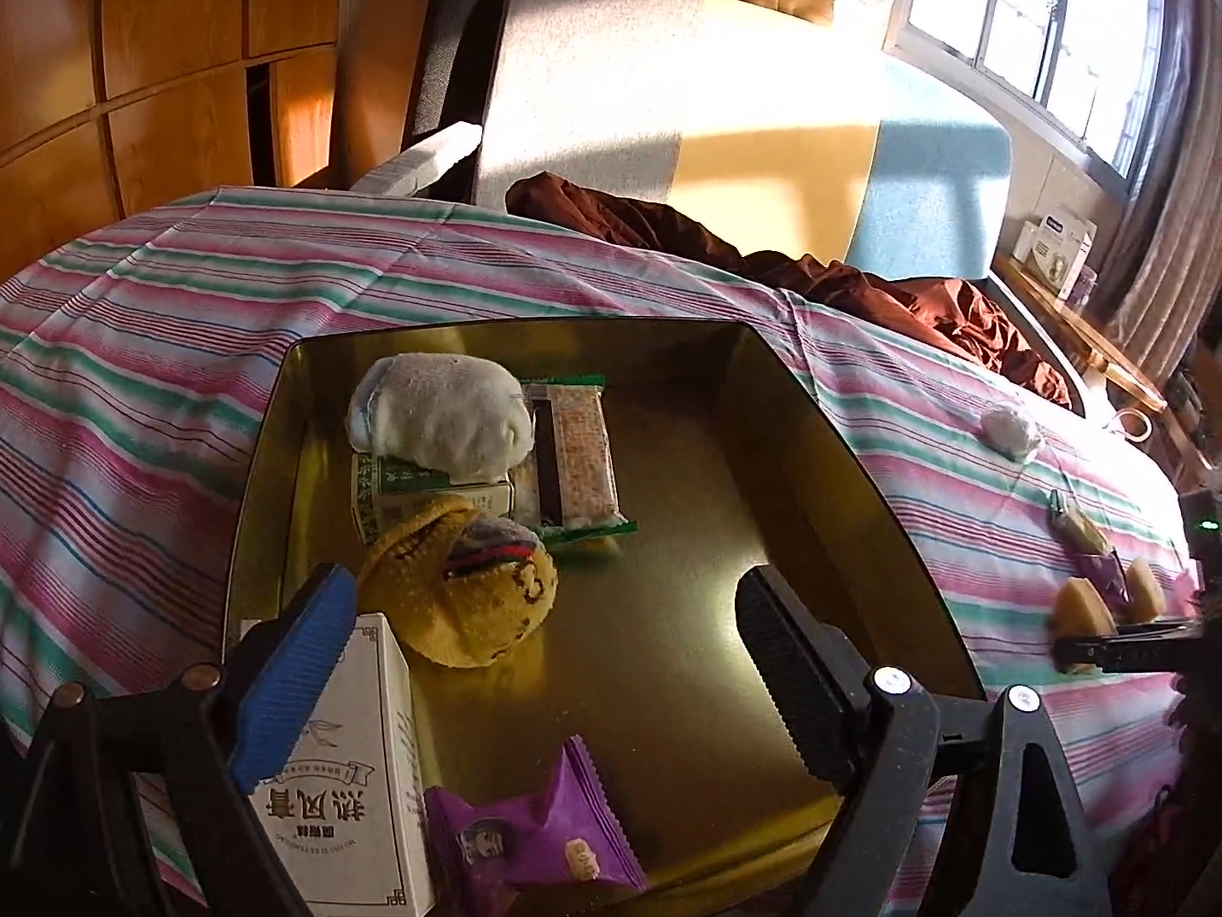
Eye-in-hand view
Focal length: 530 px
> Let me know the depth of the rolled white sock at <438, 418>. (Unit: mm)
approx. 206 mm
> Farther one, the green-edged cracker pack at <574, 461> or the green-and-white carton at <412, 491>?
the green-edged cracker pack
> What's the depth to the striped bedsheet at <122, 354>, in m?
approx. 0.31 m
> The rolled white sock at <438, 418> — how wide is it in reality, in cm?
approx. 5 cm
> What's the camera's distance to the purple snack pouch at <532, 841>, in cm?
approx. 12 cm
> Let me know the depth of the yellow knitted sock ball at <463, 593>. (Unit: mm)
approx. 167 mm
